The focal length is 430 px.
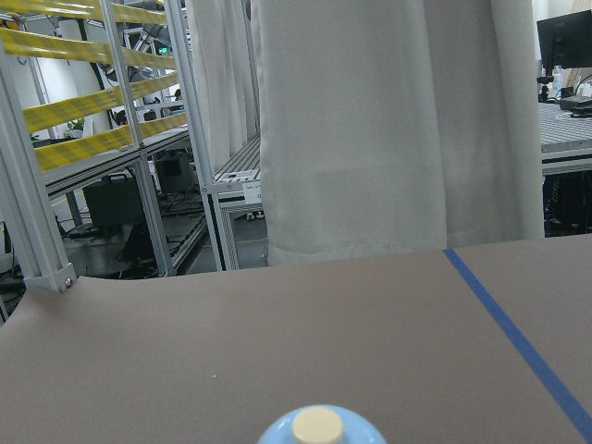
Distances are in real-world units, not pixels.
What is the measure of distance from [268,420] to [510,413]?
127mm

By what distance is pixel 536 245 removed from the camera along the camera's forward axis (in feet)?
1.331

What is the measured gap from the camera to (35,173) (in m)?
0.416

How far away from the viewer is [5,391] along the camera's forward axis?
0.297 metres

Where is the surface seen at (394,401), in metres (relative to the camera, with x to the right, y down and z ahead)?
(0.055, 0.099, 0.239)

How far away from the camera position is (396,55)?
86.6 centimetres

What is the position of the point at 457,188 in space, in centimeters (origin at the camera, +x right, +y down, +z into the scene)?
(36.5, -8.1, 97.1)

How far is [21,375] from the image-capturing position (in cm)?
31.4

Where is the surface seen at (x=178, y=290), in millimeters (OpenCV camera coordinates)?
(-114, 65, 414)

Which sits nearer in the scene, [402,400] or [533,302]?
[402,400]

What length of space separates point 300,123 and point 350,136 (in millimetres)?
114

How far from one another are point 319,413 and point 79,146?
1785mm

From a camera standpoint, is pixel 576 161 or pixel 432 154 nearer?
pixel 432 154

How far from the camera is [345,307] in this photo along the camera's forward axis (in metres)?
0.344

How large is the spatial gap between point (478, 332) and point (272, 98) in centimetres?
74.5

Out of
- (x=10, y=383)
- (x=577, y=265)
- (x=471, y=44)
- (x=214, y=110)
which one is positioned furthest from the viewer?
(x=214, y=110)

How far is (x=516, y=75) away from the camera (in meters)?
0.829

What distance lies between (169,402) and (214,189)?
2.620ft

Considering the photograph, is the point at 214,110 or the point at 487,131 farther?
the point at 214,110

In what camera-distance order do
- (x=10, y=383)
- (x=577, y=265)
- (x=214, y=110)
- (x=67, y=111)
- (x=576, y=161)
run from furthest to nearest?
(x=67, y=111) > (x=214, y=110) > (x=576, y=161) > (x=577, y=265) > (x=10, y=383)

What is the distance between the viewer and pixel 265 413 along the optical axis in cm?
24.5

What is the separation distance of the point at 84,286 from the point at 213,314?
0.570ft

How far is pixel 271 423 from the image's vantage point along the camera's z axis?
9.32 inches
